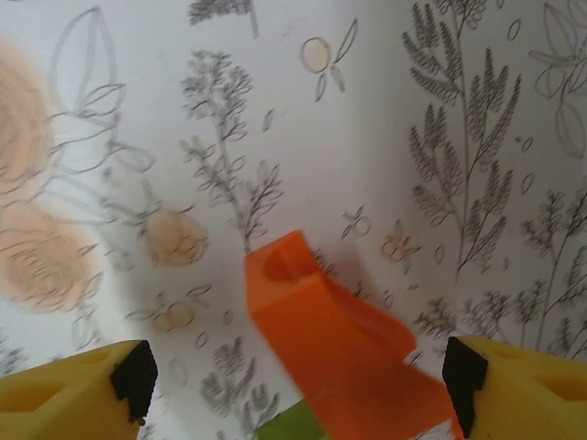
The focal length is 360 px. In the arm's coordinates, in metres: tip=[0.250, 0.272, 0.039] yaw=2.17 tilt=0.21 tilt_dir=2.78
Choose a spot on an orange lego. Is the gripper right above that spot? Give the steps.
Orange lego: pixel (339, 340)
Where the gripper would land: (300, 356)
Error right in the picture: about 0.009 m
Error up in the picture: about 0.007 m
Picture right, in the arm's axes = (cos(yaw), sin(yaw)) = (cos(2.17), sin(2.17)) = (-0.564, 0.826)
Picture up, in the arm's axes = (-sin(yaw), cos(yaw)) = (-0.826, -0.564)
Move = error right * picture right + error up * picture up = 0.009 * (-0.564, 0.826) + 0.007 * (-0.826, -0.564) = (-0.011, 0.003) m
Goal = tip + move = (0.250, 0.272) + (-0.011, 0.003) = (0.239, 0.275) m
Distance to move = sqrt((-0.011)^2 + 0.003^2) = 0.011 m
Lined up (within 0.02 m)? 0.011 < 0.02, so yes
